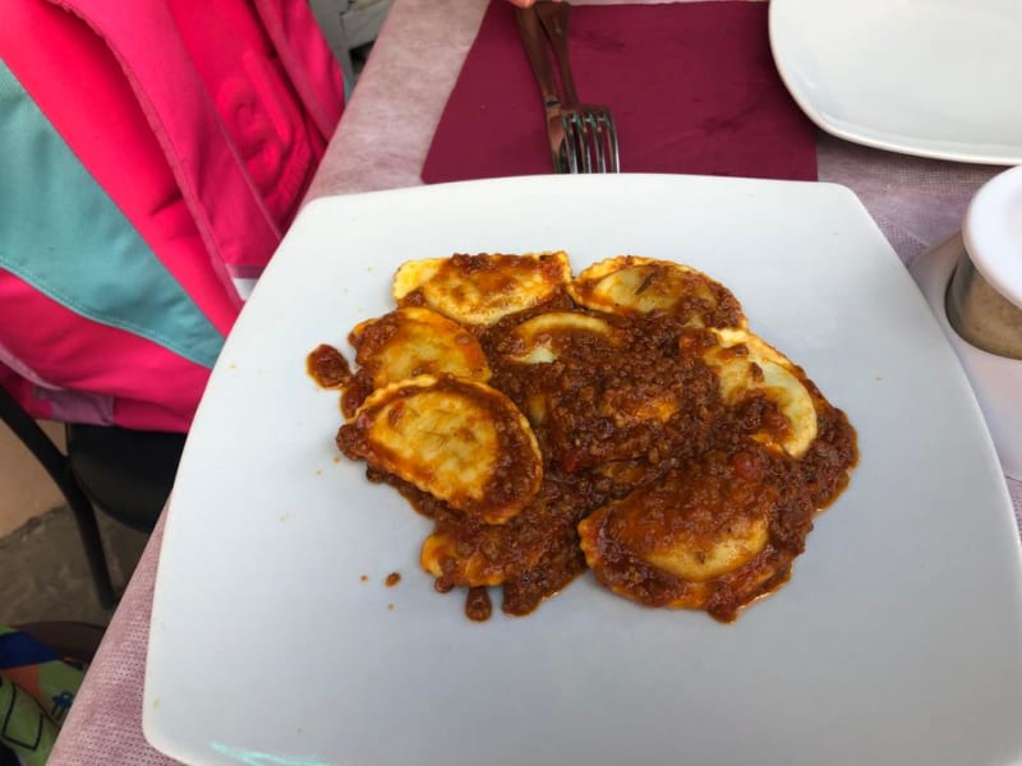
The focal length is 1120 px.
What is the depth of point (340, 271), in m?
0.451
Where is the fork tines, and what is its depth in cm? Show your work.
Pixel: (589, 141)
Edge pixels: (580, 107), (599, 171)
Span in the image = sqrt((599 - 580)^2 + (171 - 107)^2) = 67 px
True span ≈ 2.9 cm
Distance = focal length * true span / span in the image = 1120 * 2.9 / 67 = 48.5 cm
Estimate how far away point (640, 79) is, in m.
0.528
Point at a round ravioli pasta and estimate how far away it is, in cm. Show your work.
Pixel: (450, 444)
Edge pixels: (358, 409), (542, 478)
Span in the image = sqrt((542 - 358)^2 + (478 - 409)^2) = 197 px
True span ≈ 6.9 cm
Distance = focal length * true span / span in the image = 1120 * 6.9 / 197 = 39.2 cm
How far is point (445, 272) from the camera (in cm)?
43.9
